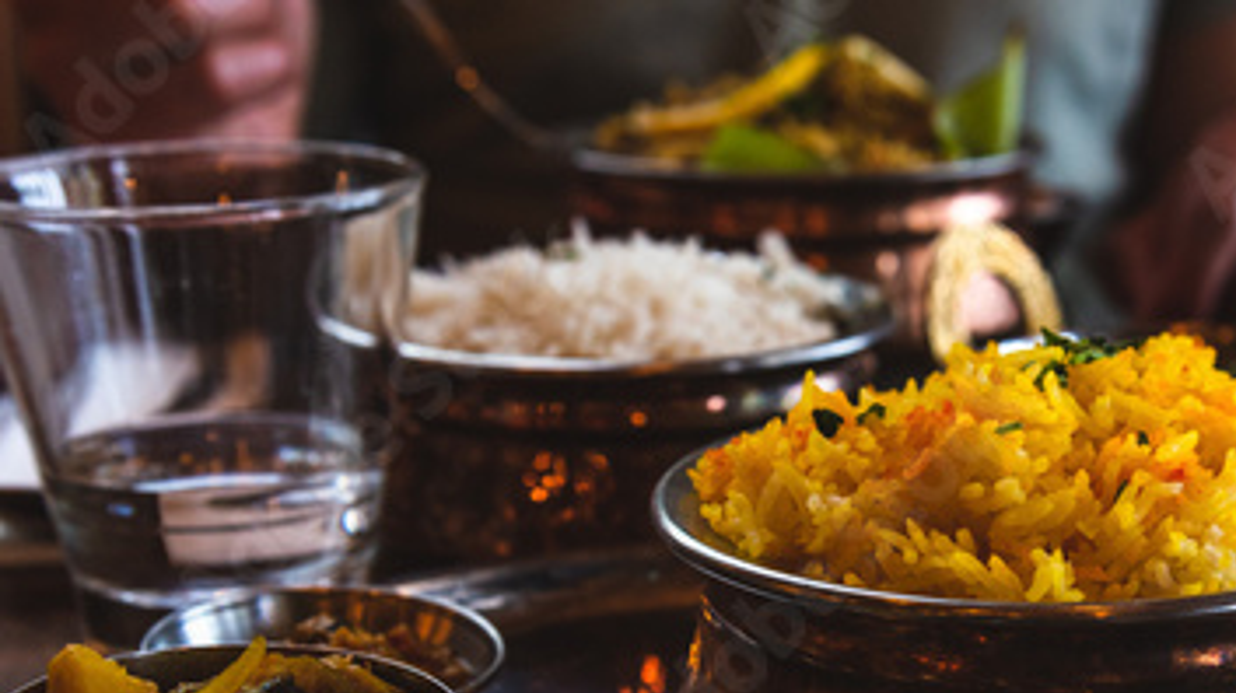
(1) the bowl of white rice at [596, 383] further from lens than the yellow rice at [1038, 484]
Yes or no?
Solution: yes
(2) Could you estimate how much farther pixel [912, 134] is from the camera than the copper pot of yellow rice at [1041, 614], in cm?
Solution: 45.0
(3) Is pixel [295, 537] nearer to the camera than the green vegetable piece at [337, 691], or the other way round?
Solution: green vegetable piece at [337, 691]
(4) Of the two, pixel [442, 477] and pixel [705, 222], which one is farther back?
Solution: pixel [705, 222]
(5) Work out how far the bowl of white rice at [596, 383] is from pixel [295, 537]. In cm, please.
Solution: 7.7
(6) how far away is the yellow rice at [1038, 484] from the green vegetable piece at [337, 691]
In cm, please.
Solution: 13.1
